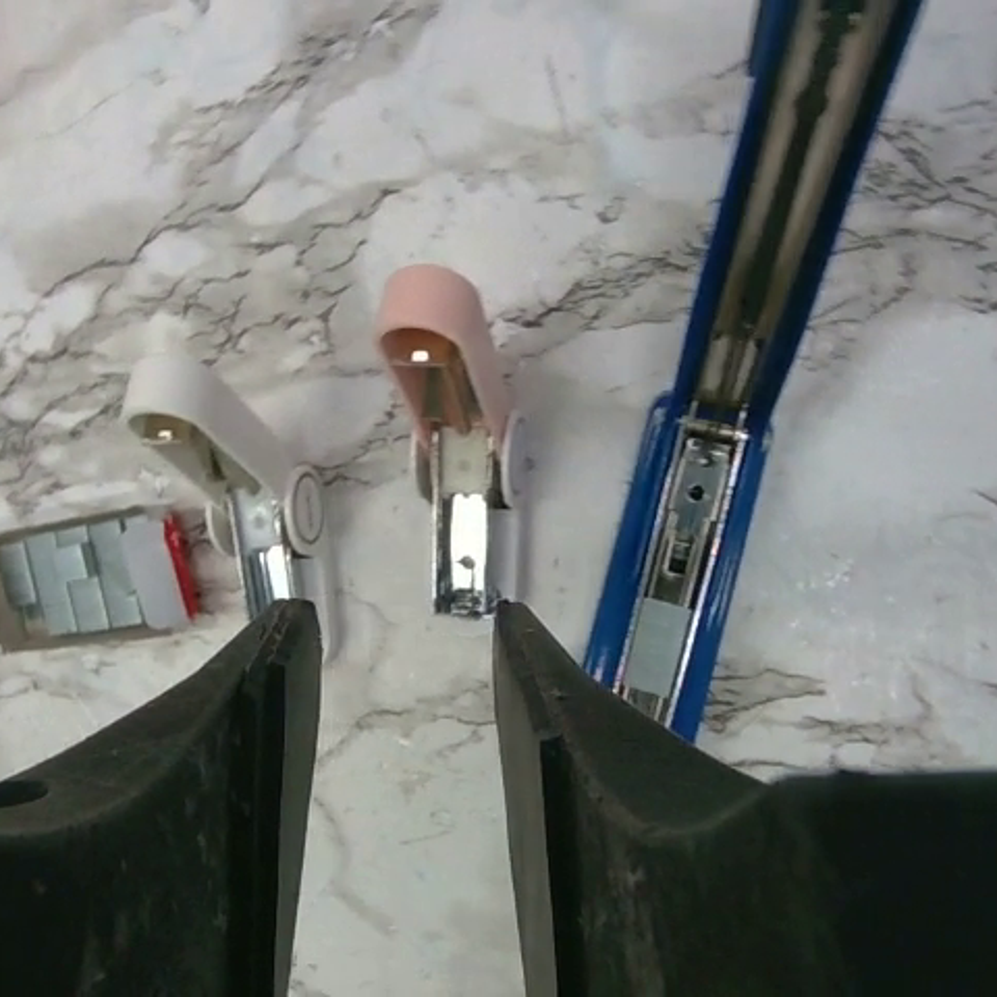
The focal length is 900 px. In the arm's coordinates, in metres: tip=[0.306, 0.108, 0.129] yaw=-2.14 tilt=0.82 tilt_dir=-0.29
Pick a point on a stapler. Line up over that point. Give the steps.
Stapler: pixel (713, 416)
Spot straight below the gripper: (534, 530)
Gap right in the picture ≈ 0.049 m
Gap up in the picture ≈ 0.031 m
Picture right, in the arm's axes = (cos(yaw), sin(yaw)) = (cos(-2.14), sin(-2.14)) = (-0.539, -0.842)
Picture up, in the arm's axes = (-sin(yaw), cos(yaw)) = (0.842, -0.539)
Move = gap right * picture right + gap up * picture up = 0.049 * (-0.539, -0.842) + 0.031 * (0.842, -0.539) = (0.000, -0.058) m
Goal = tip + move = (0.306, 0.108) + (0.000, -0.058) = (0.306, 0.050) m
Length of the move = sqrt(0.000^2 + (-0.058)^2) = 0.058 m
Lined up already (within 0.02 m)? 0.058 >= 0.02, so no
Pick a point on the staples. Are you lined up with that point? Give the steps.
Staples: pixel (79, 580)
Spot straight below the gripper: (534, 530)
Gap right in the picture ≈ -0.149 m
Gap up in the picture ≈ -0.019 m
Picture right, in the arm's axes = (cos(yaw), sin(yaw)) = (cos(-2.14), sin(-2.14)) = (-0.539, -0.842)
Picture up, in the arm's axes = (-sin(yaw), cos(yaw)) = (0.842, -0.539)
Move = gap right * picture right + gap up * picture up = -0.149 * (-0.539, -0.842) + (-0.019) * (0.842, -0.539) = (0.064, 0.136) m
Goal = tip + move = (0.306, 0.108) + (0.064, 0.136) = (0.370, 0.244) m
Length of the move = sqrt(0.064^2 + 0.136^2) = 0.150 m
Lined up (within 0.02 m)? 0.150 >= 0.02, so no
